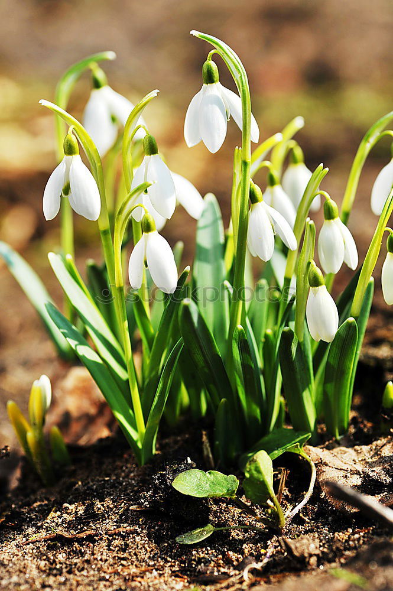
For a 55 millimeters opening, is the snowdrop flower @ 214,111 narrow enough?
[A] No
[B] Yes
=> [B]
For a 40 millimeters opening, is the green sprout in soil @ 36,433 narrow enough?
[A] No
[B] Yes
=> [B]
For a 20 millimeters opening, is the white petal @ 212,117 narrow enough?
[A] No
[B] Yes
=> [B]
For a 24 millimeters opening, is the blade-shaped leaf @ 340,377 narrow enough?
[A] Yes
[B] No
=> [A]
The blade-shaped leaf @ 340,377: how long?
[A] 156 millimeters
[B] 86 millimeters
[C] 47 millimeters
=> [C]
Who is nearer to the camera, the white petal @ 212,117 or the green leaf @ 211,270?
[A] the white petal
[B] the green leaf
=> [A]
